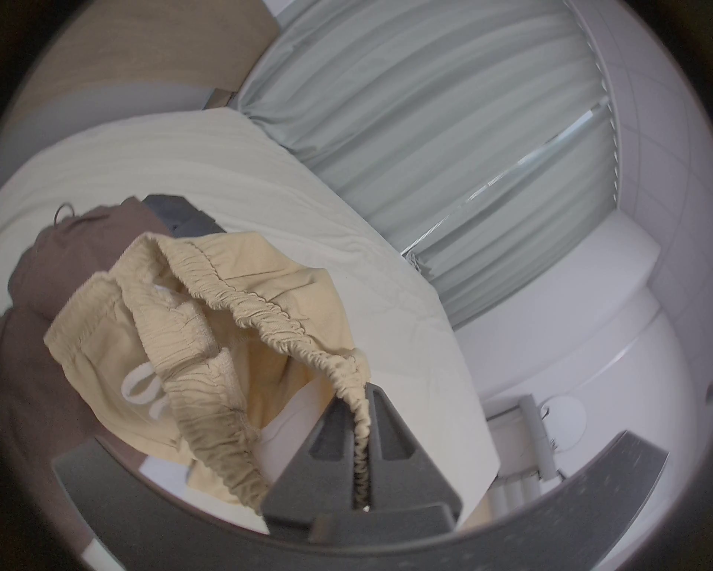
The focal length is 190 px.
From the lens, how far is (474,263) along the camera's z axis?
1.527 m

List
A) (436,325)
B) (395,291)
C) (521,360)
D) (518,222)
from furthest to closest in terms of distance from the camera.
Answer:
(521,360), (518,222), (436,325), (395,291)

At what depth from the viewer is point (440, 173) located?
1.001 metres

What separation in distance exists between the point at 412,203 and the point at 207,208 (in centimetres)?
113.3

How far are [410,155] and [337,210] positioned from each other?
549mm

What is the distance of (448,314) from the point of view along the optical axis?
6.274 feet

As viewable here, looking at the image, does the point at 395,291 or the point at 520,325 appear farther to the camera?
the point at 520,325

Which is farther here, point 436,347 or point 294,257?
point 436,347

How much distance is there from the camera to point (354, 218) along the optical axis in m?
1.022

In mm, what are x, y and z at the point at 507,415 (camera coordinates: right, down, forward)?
(1802, 1547, 1636)

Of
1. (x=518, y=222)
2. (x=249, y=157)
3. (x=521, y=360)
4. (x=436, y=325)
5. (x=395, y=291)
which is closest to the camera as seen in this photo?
(x=249, y=157)

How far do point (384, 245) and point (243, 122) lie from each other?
101.9 centimetres

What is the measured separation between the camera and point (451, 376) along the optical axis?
2.606ft

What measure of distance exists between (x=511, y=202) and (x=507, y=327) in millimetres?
1360

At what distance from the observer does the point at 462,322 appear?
6.738ft

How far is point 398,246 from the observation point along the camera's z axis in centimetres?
137.5

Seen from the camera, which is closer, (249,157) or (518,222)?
(249,157)

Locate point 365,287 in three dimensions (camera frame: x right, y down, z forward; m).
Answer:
(0.032, 0.005, 0.617)

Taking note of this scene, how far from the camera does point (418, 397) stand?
1.585 ft

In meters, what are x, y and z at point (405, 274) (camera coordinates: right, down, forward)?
(0.300, -0.071, 1.154)

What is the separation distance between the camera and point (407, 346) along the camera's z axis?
610 mm

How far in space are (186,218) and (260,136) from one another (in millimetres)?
804

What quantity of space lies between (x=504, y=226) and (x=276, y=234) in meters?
1.597
